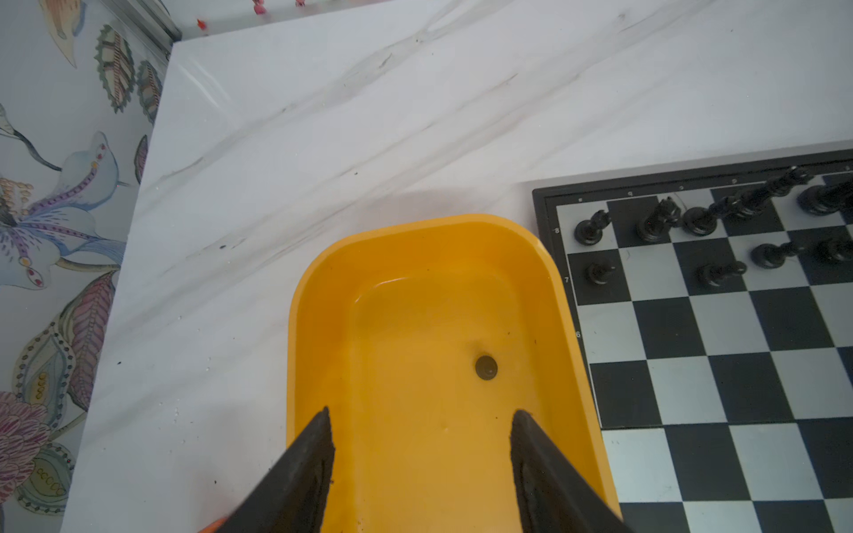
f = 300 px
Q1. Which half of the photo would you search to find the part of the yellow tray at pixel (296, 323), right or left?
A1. left

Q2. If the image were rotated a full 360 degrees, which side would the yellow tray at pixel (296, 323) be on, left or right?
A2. left

